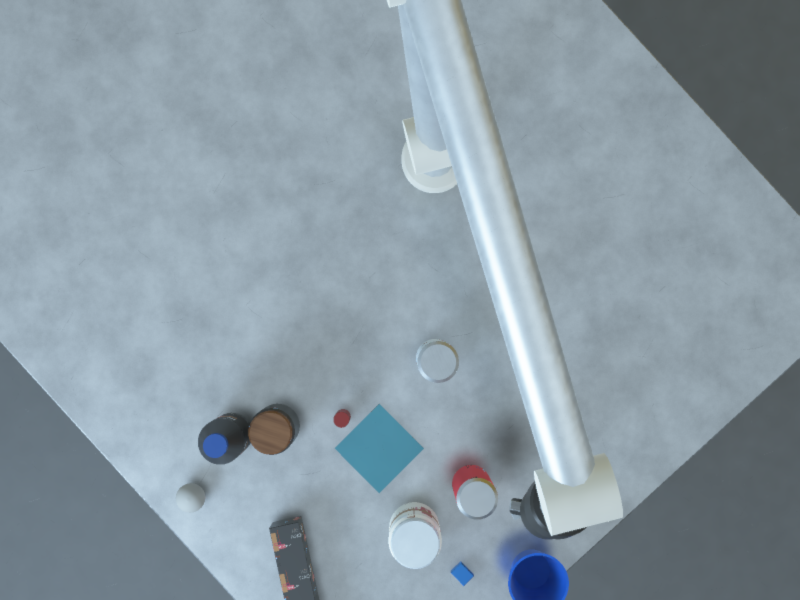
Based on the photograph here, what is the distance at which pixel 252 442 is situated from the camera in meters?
1.503

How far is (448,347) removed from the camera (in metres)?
1.470

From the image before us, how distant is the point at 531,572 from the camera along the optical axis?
1.596 m

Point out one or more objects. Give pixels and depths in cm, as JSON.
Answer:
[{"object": "tile", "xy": [379, 448], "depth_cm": 159.9}, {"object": "ball", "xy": [190, 497], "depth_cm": 156.2}]

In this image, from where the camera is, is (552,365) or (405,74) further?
(405,74)

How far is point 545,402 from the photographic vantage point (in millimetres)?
1149

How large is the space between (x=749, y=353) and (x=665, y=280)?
0.504ft

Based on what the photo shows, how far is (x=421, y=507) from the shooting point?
155.9 cm

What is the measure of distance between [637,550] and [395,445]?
85.0 cm

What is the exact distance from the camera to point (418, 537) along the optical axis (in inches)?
58.17

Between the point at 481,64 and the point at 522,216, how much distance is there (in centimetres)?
54.8

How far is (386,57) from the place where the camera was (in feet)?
5.274

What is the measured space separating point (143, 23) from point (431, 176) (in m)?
0.455

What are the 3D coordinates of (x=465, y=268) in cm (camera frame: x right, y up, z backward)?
(9.1, 4.4, -160.5)

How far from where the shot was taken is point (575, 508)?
45.94 inches

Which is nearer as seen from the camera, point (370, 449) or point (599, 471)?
point (599, 471)

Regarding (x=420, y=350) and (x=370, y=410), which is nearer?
(x=420, y=350)

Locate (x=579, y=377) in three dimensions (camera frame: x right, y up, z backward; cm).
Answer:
(24.8, -10.7, -160.3)
